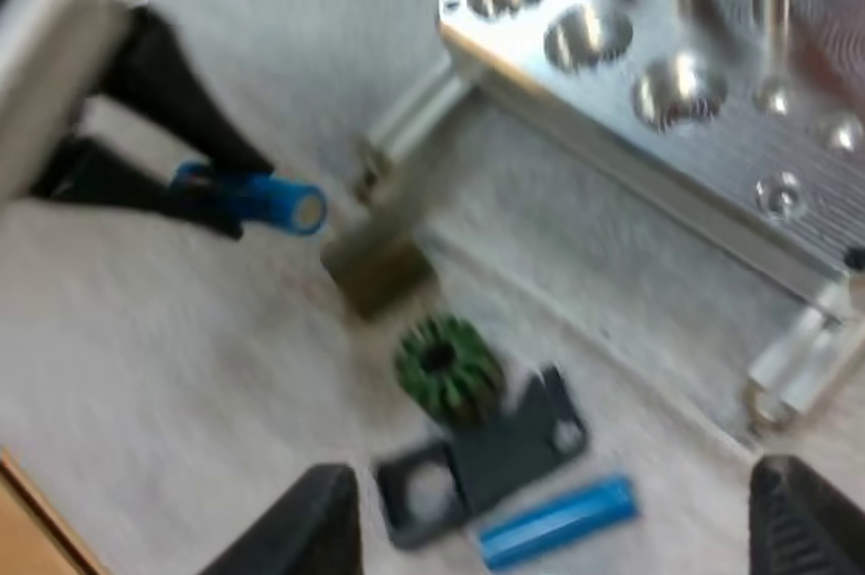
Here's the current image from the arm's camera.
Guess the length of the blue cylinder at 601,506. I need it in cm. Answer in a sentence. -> The physical length of the blue cylinder at 601,506 comes to roughly 6.4 cm.
